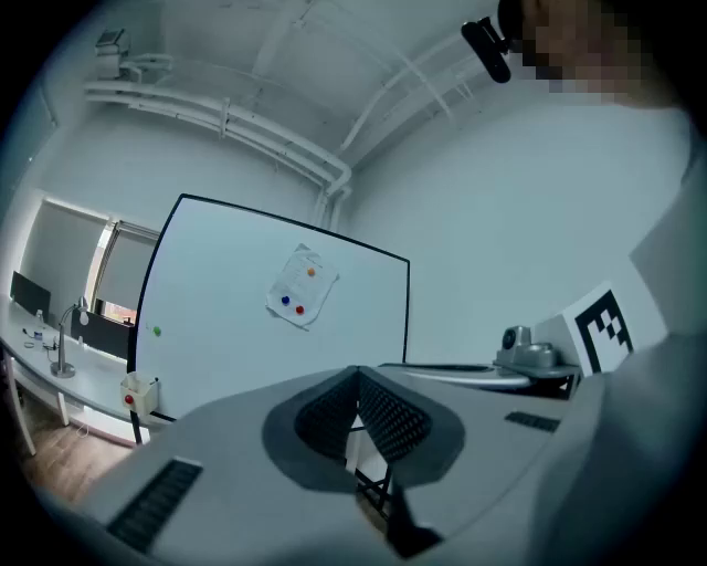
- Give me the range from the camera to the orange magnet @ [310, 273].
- It's 68.0 cm away.
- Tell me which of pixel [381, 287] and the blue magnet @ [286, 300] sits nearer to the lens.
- The blue magnet @ [286, 300], I think.
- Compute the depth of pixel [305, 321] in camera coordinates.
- That's 63.0 cm.
